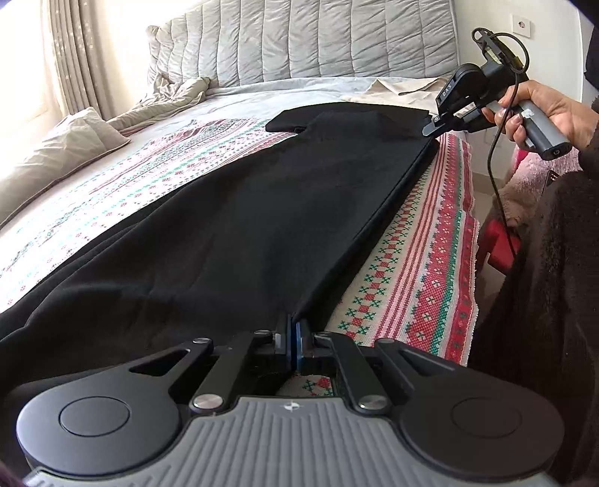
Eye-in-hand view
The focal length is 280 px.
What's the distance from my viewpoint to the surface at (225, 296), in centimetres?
about 17.8 centimetres

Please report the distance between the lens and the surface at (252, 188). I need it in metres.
about 0.293 metres

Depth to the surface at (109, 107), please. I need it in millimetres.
about 1776 millimetres

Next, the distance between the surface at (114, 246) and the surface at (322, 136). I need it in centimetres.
about 34.8 centimetres

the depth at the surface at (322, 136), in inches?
about 16.6 inches

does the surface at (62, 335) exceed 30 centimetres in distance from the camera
no

